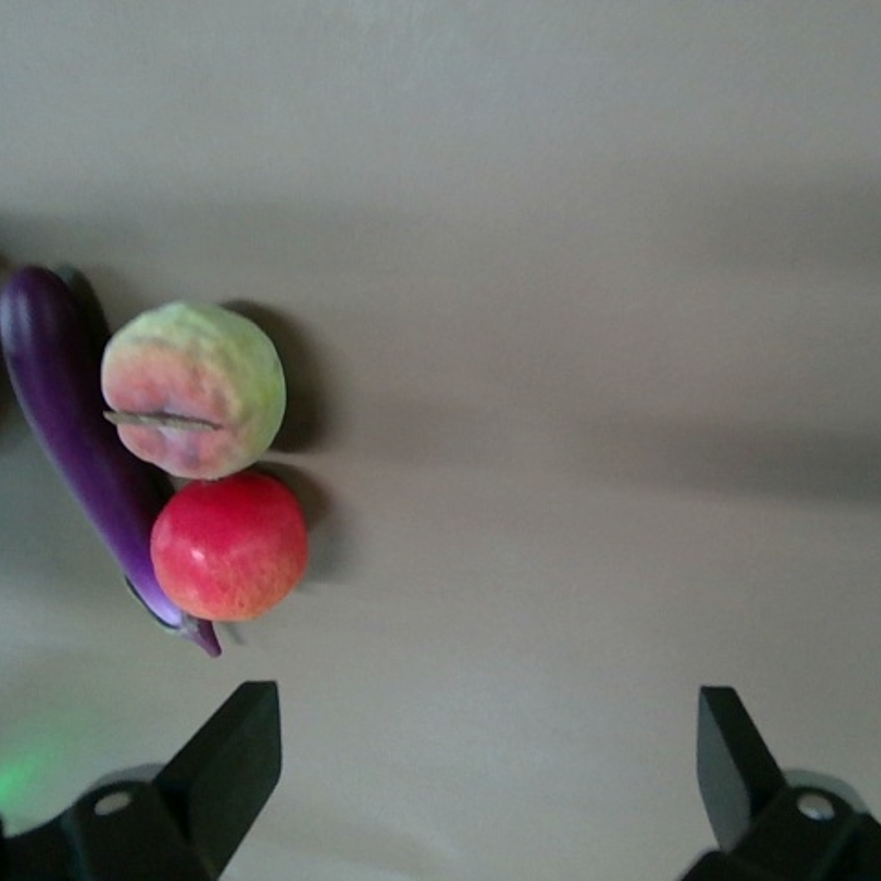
Consider two statements: the peach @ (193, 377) is to the right of the purple eggplant, and the peach is to the left of the purple eggplant. Which statement fails, the second claim or the first claim? Answer in JSON.
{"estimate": "the second claim"}
Does nudging the purple eggplant on its right side, as the camera sees it, move it farther or closer, relative to the peach? Answer in JSON.
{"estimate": "farther"}
